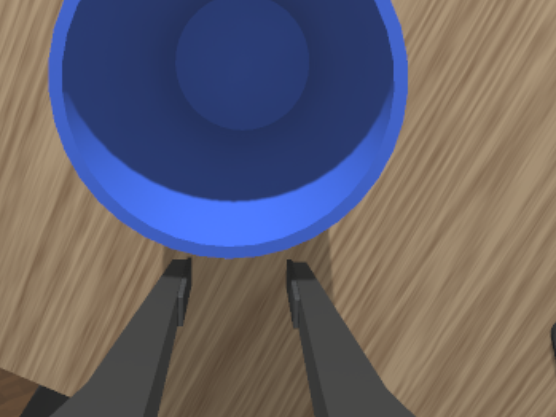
Tell me the distance from the viewpoint to the point at (190,163). Roughly is fine. Tell me briefly.

Estimated at 182 mm.

Let me know whether the cup near (228,75) is farther from the camera than 300 mm.

nope

Calculate the distance from the cup near (228,75) to the point at (190,163). Roughly is fine. Tell me briefly.

~52 mm

